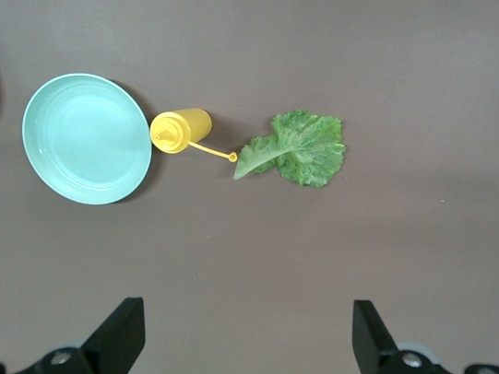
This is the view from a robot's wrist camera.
* **tool tip to the leaf at <306, 148>:** 0.388 m
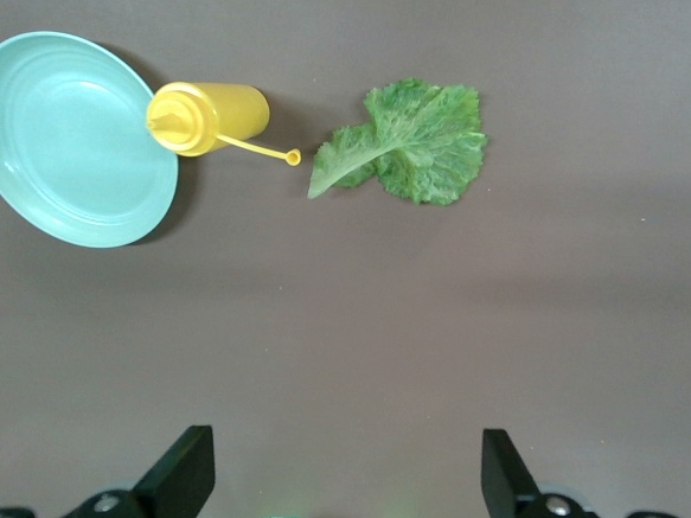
* **tool tip to the mint-green plate at <85, 172>:** 0.445 m
